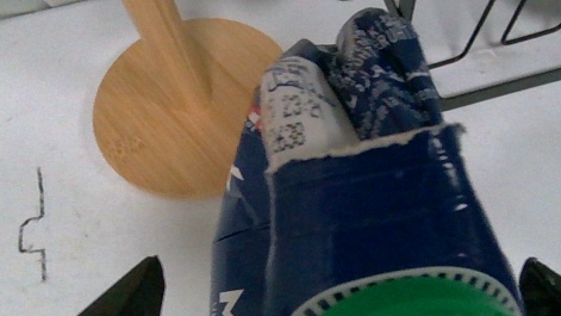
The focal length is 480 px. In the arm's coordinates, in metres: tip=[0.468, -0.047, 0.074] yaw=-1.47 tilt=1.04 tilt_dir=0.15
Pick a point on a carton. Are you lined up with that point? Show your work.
Carton: pixel (361, 212)
Where the gripper would land if lowered straight down: (329, 260)
Gap right in the picture ≈ 0.003 m
Gap up in the picture ≈ -0.007 m (as if seen from straight overhead; perspective puts the point's pixel above the landing spot)
Picture right, in the arm's axes = (cos(yaw), sin(yaw)) = (cos(-1.47), sin(-1.47)) = (0.101, -0.995)
Picture up, in the arm's axes = (-sin(yaw), cos(yaw)) = (0.995, 0.101)
Move = gap right × picture right + gap up × picture up = 0.003 × (0.101, -0.995) + (-0.007) × (0.995, 0.101) = (-0.007, -0.004) m
Target = tip + move = (0.468, -0.047) + (-0.007, -0.004) = (0.461, -0.051) m
Distance to move = √((-0.007)² + (-0.004)²) = 0.008 m
Lined up (within 0.02 m)? 0.008 < 0.02, so yes
